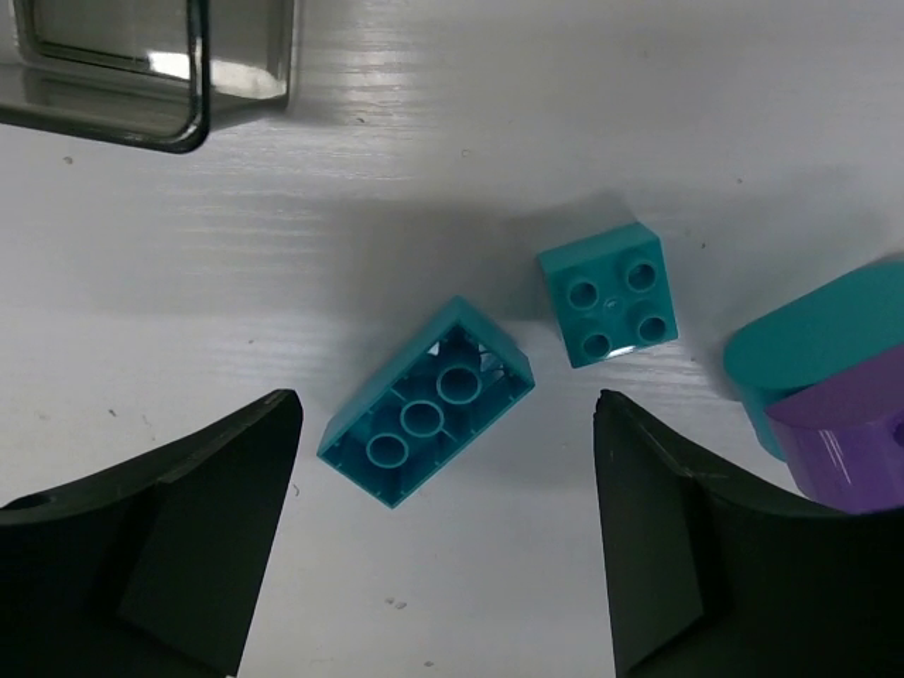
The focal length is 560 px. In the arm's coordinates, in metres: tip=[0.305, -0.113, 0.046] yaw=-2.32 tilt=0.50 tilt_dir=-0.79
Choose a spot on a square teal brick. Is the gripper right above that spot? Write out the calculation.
Square teal brick: at (608, 294)
Spot straight below the gripper: (430, 389)
Error right in the image ≈ 0.049 m
Error up in the image ≈ 0.027 m
Image right, in the arm's axes = (cos(yaw), sin(yaw)) = (cos(-2.32), sin(-2.32)) = (-0.681, -0.732)
Image up, in the arm's axes = (-sin(yaw), cos(yaw)) = (0.732, -0.681)
Move = error right × image right + error up × image up = 0.049 × (-0.681, -0.732) + 0.027 × (0.732, -0.681) = (-0.014, -0.054) m
Goal = tip + move = (0.305, -0.113) + (-0.014, -0.054) = (0.291, -0.167) m
Length of the move = √((-0.014)² + (-0.054)²) = 0.056 m
Lined up (within 0.02 m)? 0.056 ≥ 0.02, so no
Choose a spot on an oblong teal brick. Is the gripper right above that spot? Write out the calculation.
Oblong teal brick: at (421, 424)
Spot straight below the gripper: (430, 389)
Error right in the image ≈ -0.003 m
Error up in the image ≈ -0.013 m
Image right, in the arm's axes = (cos(yaw), sin(yaw)) = (cos(-2.32), sin(-2.32)) = (-0.681, -0.732)
Image up, in the arm's axes = (-sin(yaw), cos(yaw)) = (0.732, -0.681)
Move = error right × image right + error up × image up = -0.003 × (-0.681, -0.732) + (-0.013) × (0.732, -0.681) = (-0.007, 0.011) m
Goal = tip + move = (0.305, -0.113) + (-0.007, 0.011) = (0.298, -0.102) m
Length of the move = √((-0.007)² + 0.011²) = 0.013 m
Lined up (within 0.02 m)? 0.013 < 0.02, so yes
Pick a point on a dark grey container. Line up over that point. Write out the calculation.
Dark grey container: at (156, 64)
Spot straight below the gripper: (430, 389)
Error right in the image ≈ -0.071 m
Error up in the image ≈ 0.085 m
Image right, in the arm's axes = (cos(yaw), sin(yaw)) = (cos(-2.32), sin(-2.32)) = (-0.681, -0.732)
Image up, in the arm's axes = (-sin(yaw), cos(yaw)) = (0.732, -0.681)
Move = error right × image right + error up × image up = -0.071 × (-0.681, -0.732) + 0.085 × (0.732, -0.681) = (0.111, -0.006) m
Goal = tip + move = (0.305, -0.113) + (0.111, -0.006) = (0.416, -0.119) m
Length of the move = √(0.111² + (-0.006)²) = 0.111 m
Lined up already (within 0.02 m)? 0.111 ≥ 0.02, so no
